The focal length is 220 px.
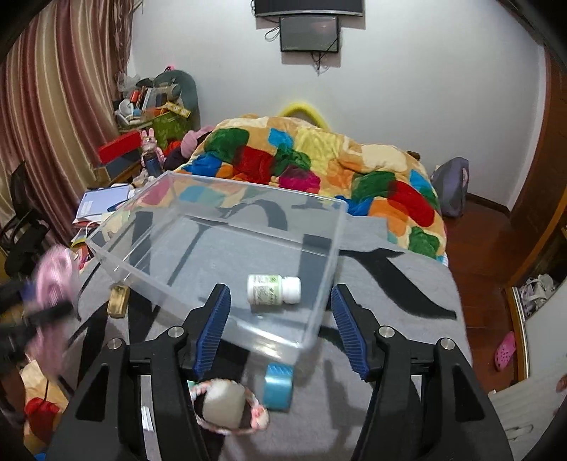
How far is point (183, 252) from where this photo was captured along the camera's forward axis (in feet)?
0.879

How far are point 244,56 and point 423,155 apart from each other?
155.8 cm

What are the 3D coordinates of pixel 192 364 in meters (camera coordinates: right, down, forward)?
(-0.029, 0.043, 0.061)

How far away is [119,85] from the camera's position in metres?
1.194

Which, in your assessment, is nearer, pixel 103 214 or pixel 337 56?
pixel 103 214

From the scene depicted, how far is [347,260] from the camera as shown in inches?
10.09

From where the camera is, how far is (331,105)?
134.7 centimetres

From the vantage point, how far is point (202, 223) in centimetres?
31.0

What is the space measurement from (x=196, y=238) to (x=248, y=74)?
5.173 ft

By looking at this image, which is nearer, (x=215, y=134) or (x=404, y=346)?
(x=404, y=346)

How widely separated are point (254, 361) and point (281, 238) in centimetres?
16.0

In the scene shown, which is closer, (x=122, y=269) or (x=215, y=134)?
(x=122, y=269)

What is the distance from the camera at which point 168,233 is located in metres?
0.296

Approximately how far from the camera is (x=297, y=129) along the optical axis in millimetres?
766

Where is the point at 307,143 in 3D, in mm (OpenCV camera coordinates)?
(107, -341, 750)

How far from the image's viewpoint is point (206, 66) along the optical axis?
128.0cm

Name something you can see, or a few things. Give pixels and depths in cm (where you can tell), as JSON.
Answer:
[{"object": "small gold block", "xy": [118, 300], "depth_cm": 19.9}, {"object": "colourful quilt", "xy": [319, 160], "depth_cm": 75.1}, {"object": "blue roll", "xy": [278, 387], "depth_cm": 12.6}, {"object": "knitted ring", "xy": [227, 408]}, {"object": "white pill bottle", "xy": [273, 289], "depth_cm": 19.7}, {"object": "clear bin", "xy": [319, 309]}]

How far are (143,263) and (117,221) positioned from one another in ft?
0.227
